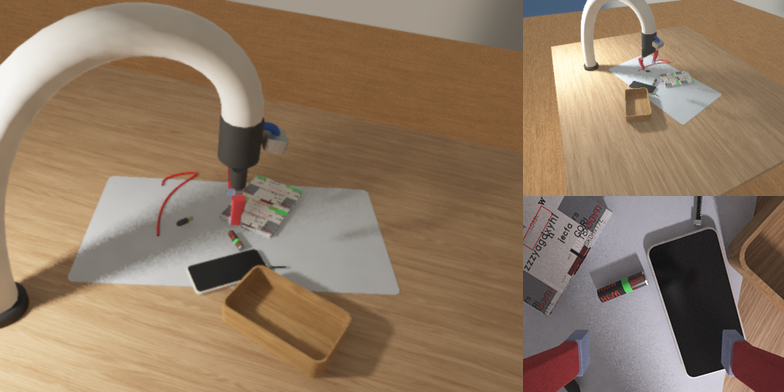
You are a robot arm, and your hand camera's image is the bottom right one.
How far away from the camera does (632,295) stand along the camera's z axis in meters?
0.259

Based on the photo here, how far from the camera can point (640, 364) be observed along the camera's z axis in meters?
0.274

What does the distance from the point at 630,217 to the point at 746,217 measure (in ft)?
0.363

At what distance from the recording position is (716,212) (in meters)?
0.241

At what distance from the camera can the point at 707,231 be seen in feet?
0.775

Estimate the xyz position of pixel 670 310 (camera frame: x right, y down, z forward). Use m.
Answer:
(0.017, 0.017, 0.253)

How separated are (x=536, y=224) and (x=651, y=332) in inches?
5.99

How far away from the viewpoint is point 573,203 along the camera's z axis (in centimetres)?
23.2

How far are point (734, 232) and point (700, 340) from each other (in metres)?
0.112

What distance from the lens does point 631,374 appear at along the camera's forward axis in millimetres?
277

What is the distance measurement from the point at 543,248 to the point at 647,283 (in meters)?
0.104

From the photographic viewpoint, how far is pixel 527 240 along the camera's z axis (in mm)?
240

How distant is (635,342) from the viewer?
10.60 inches

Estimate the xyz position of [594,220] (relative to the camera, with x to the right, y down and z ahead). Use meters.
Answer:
(-0.054, -0.068, 0.235)

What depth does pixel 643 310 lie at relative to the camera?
0.262 metres

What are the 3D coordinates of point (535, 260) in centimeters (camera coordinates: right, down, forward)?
(-11.3, -3.2, 24.3)

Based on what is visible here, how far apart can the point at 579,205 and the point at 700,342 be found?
0.177 metres
